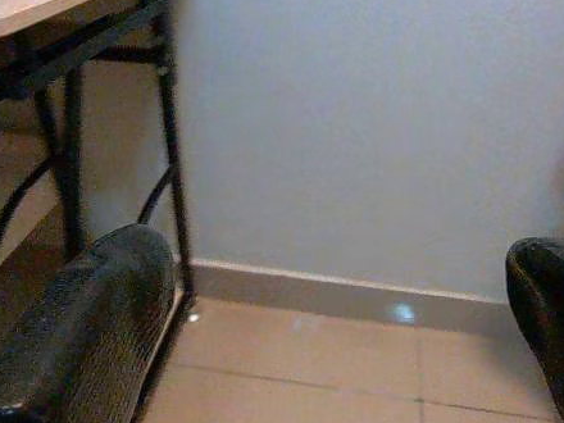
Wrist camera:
Give me the depth of pixel [396, 342]. Give it in inches. No need to be exact. Use a full sentence.
Answer: The z-distance from the camera to pixel [396, 342] is 40 inches.
depth check: pixel [21, 90] beyond pixel [389, 340]?
Answer: No.
Is pixel [549, 19] less than 10 inches away from where the picture was taken?
Answer: No.
Please verify whether the lens is less than 80 inches from pixel [183, 168].
Answer: Yes.
Could you estimate how far pixel [439, 354] is from the camera? Give it in inches. No need to be exact. Use a full sentence.
Answer: From the viewpoint of this photo, pixel [439, 354] is 39 inches away.
